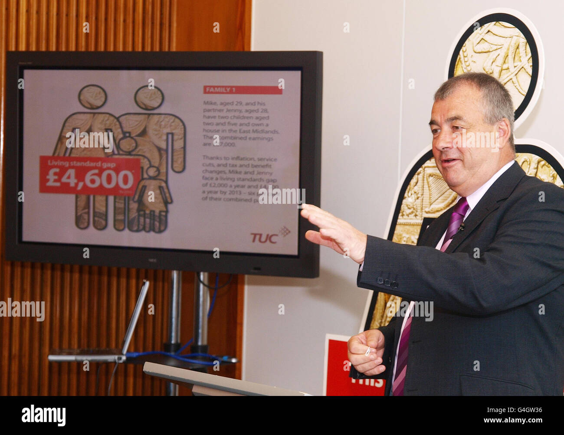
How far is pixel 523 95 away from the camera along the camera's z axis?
2.45m

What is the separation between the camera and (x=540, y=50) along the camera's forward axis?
240 cm

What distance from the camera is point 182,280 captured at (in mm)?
3576

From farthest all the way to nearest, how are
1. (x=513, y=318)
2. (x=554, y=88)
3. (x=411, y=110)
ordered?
(x=411, y=110)
(x=554, y=88)
(x=513, y=318)

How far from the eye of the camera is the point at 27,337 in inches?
140

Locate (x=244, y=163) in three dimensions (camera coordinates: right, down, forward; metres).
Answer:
(-0.18, -0.26, 2.89)

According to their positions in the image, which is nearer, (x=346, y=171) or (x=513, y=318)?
(x=513, y=318)

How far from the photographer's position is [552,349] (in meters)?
1.70

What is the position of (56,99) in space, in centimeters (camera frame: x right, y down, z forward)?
(-115, -60, 307)

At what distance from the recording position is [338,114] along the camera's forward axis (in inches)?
123

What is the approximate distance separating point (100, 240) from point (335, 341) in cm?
131

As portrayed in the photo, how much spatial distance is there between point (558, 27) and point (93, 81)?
2.14m

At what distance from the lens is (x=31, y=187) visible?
309 centimetres

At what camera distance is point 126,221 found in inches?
119

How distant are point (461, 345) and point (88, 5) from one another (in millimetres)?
2965

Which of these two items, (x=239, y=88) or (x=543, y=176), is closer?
(x=543, y=176)

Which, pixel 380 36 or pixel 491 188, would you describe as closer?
pixel 491 188

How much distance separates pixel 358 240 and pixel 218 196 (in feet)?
4.76

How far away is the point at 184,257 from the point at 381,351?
121 cm

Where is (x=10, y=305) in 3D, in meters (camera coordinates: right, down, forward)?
(-1.61, 0.53, 3.56)

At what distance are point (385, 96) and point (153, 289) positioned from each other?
1783mm

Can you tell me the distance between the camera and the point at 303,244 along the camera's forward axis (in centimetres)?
282

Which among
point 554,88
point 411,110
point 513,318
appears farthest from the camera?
point 411,110
